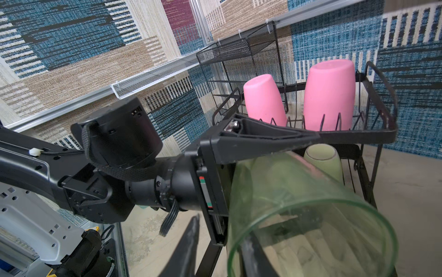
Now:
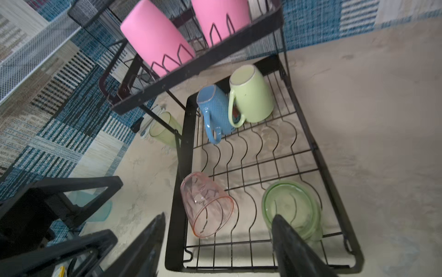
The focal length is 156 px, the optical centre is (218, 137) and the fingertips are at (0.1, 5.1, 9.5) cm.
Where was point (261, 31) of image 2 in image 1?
[370, 139]
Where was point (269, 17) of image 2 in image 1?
[383, 132]
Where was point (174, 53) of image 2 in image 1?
[277, 120]
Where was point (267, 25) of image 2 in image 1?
[378, 137]
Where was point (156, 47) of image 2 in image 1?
[263, 108]
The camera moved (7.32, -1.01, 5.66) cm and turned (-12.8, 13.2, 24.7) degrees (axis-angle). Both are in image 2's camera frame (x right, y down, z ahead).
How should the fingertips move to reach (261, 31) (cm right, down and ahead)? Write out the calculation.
In image 1: (370, 139)
Lens distortion: small
Without the rotation = (370, 139) rotated by (12.8, -13.2, -24.7) degrees = (301, 57)
Disparity in x = 301 - 261 = 40 px
Pixels from centre = 301 - 218 = 83 px
Depth = (focal length × move right - pixels from centre × move ahead) / disparity = (156 × 7.32 - 83 × 5.66) / 40 = (1141.92 - 469.78) / 40 = 672.14 / 40 = 16.8 cm
Right of the camera ≈ 4.6 cm
Down from the camera ≈ -10.7 cm
From the fingertips = (right, down, depth) - fingertips = (4.6, -10.7, 16.8) - (0.1, 5.1, 9.5) = (4.5, -15.8, 7.3) cm
Would closing now pinch that exact spot? no
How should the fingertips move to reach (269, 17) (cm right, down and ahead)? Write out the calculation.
In image 1: (383, 132)
Lens distortion: small
Without the rotation = (383, 132) rotated by (12.8, -13.2, -24.7) degrees = (309, 46)
Disparity in x = 309 - 269 = 40 px
Pixels from centre = 309 - 218 = 91 px
Depth = (focal length × move right - pixels from centre × move ahead) / disparity = (156 × 7.32 - 91 × 5.66) / 40 = (1141.92 - 515.06) / 40 = 626.86 / 40 = 15.7 cm
Right of the camera ≈ 5.1 cm
Down from the camera ≈ -11.3 cm
From the fingertips = (right, down, depth) - fingertips = (5.1, -11.3, 15.7) - (0.1, 5.1, 9.5) = (5.0, -16.4, 6.2) cm
Would closing now pinch that exact spot? no
